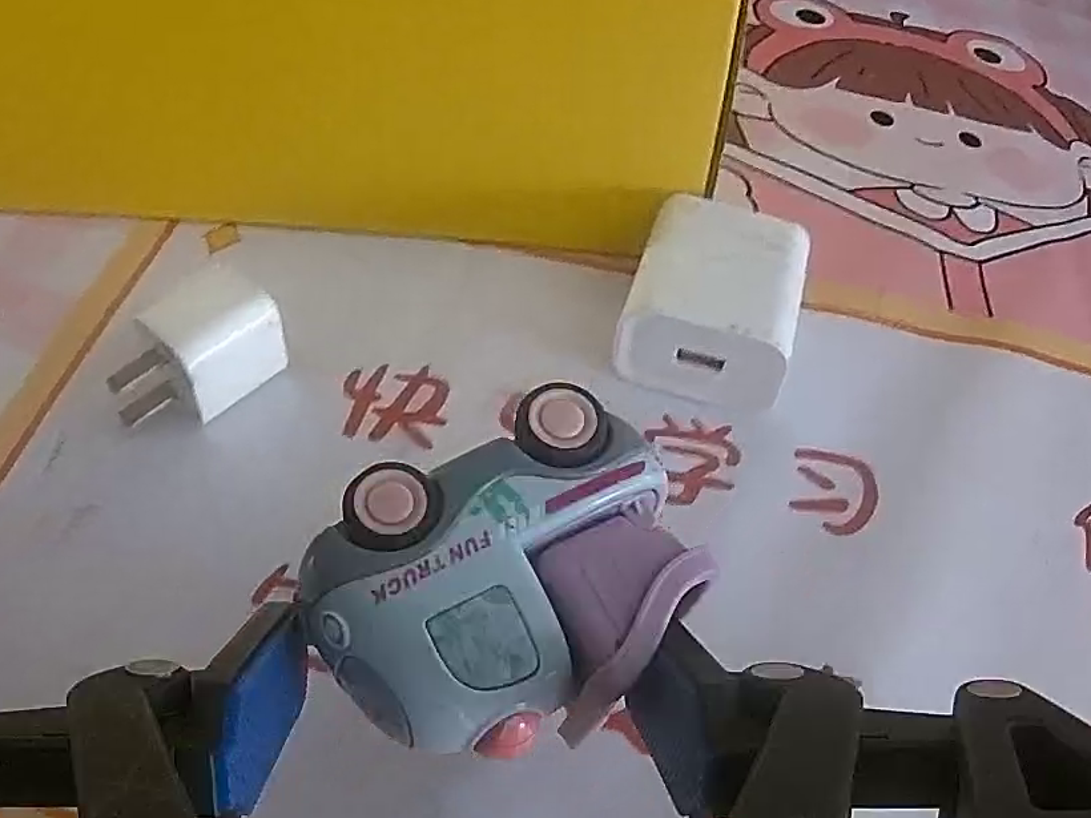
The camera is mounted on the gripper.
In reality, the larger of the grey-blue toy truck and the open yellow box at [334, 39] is the open yellow box.
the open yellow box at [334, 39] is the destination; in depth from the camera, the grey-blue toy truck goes farther
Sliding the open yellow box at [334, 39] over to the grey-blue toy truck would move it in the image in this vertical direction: down.
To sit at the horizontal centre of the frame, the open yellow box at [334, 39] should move right.
